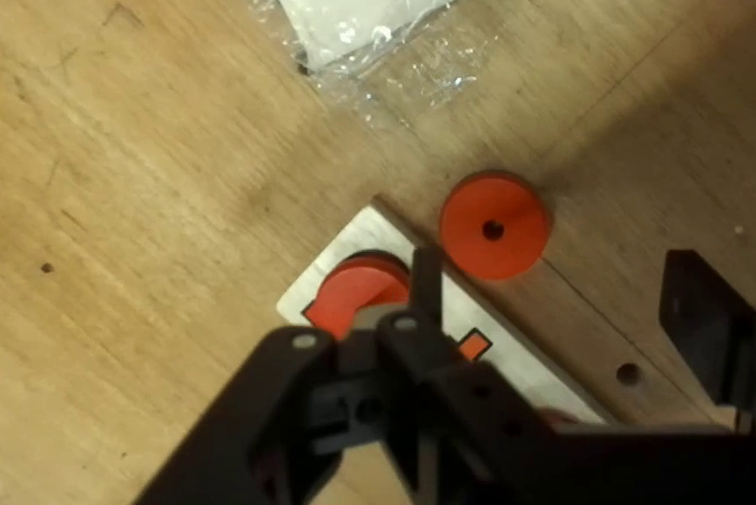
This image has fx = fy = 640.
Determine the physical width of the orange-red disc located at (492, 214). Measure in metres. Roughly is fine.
~0.04 m
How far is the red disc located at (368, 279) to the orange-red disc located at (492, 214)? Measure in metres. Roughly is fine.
~0.05 m
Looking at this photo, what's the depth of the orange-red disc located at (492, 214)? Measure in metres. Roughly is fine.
~0.21 m
